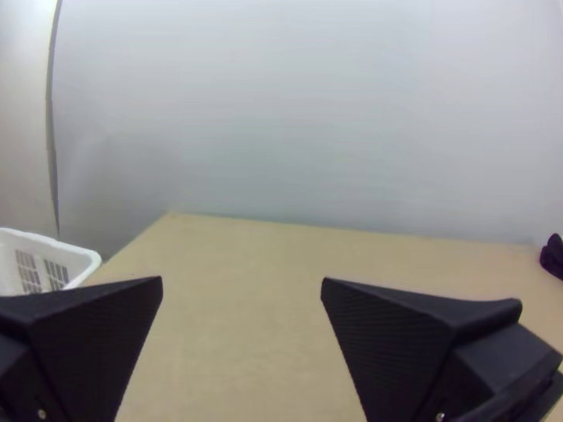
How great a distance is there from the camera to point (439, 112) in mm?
524

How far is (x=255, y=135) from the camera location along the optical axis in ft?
1.762

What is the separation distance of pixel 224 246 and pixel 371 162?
1.213ft

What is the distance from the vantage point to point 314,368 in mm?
199

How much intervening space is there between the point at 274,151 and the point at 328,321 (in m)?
0.381

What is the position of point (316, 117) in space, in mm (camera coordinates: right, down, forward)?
(75, -190, 529)

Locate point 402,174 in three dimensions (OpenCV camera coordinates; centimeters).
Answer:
(27.9, -8.3, 57.3)

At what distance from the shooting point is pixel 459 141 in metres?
0.546

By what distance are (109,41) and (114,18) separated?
0.200ft

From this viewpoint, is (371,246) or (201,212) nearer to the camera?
(371,246)

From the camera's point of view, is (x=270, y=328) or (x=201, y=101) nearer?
(x=270, y=328)

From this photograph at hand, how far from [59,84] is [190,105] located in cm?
40.2

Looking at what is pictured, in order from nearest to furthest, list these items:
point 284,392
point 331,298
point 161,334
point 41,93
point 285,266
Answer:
point 331,298 < point 284,392 < point 161,334 < point 285,266 < point 41,93

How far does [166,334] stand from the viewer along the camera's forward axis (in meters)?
0.210

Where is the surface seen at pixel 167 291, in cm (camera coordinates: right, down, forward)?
(-12.4, 9.0, 27.1)

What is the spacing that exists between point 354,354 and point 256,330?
0.173 meters

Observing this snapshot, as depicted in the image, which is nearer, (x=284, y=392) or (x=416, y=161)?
(x=284, y=392)

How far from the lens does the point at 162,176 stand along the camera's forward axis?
0.557 metres

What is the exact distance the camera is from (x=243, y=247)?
0.384 meters

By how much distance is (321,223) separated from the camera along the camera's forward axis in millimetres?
604

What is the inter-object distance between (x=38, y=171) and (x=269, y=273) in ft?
2.446

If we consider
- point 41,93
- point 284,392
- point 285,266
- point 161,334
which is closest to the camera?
point 284,392

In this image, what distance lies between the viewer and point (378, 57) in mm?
485
